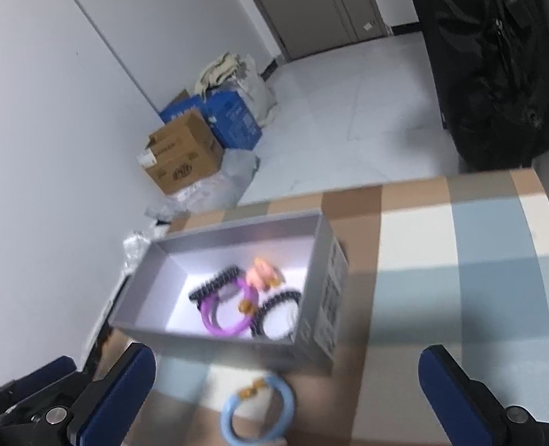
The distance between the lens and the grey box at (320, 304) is 185 mm.
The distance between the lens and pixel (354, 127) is 1196 mm.
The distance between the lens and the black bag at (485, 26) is 236 mm.
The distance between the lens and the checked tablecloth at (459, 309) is 175 mm.
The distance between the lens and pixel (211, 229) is 260 mm.
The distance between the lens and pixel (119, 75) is 1116 mm.
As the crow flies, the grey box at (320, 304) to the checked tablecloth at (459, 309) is 93 mm.
